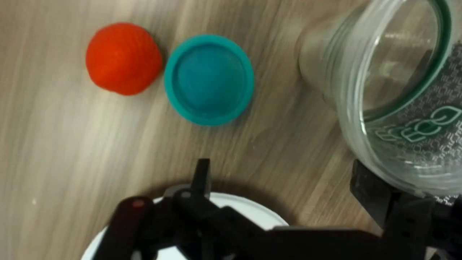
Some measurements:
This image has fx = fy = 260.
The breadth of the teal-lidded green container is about 5 centimeters.
